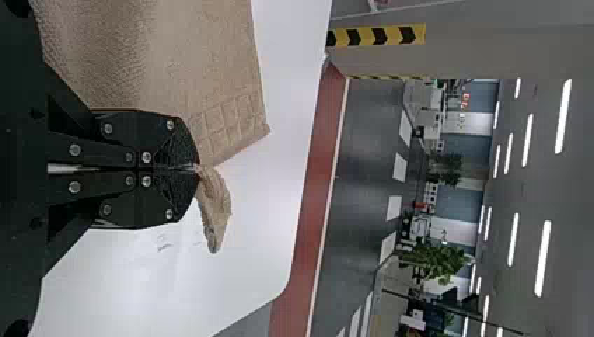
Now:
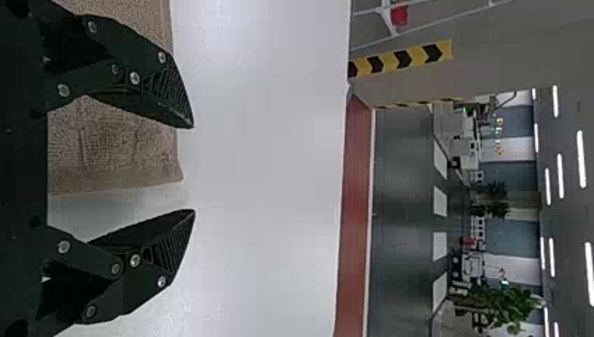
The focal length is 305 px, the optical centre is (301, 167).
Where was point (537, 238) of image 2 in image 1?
[479, 205]
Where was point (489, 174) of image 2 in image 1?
[449, 145]
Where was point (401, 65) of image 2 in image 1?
[377, 42]
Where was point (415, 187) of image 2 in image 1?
[378, 152]
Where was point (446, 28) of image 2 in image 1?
[422, 13]
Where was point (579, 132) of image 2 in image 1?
[530, 115]
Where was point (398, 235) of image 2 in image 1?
[356, 196]
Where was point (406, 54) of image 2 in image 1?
[383, 32]
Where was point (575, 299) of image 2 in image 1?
[497, 260]
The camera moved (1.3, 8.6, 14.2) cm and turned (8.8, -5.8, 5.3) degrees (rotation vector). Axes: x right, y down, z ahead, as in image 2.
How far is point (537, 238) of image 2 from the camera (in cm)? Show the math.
Same point in image 1: (479, 205)
Lens distortion: small
With the camera's turn undone = (479, 205) rotated by (-8.8, 5.8, -5.3) degrees = (535, 238)
Shift in x = 535 - 537 = -2 px, too small to triangulate
Estimated depth ≈ 1195.3 cm
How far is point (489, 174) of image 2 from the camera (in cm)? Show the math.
Same point in image 1: (449, 145)
Lens distortion: small
With the camera's turn undone = (449, 145) rotated by (-8.8, 5.8, -5.3) degrees = (488, 176)
Shift in y = 176 - 174 = 2 px, too small to triangulate
Estimated depth ≈ 1269.2 cm
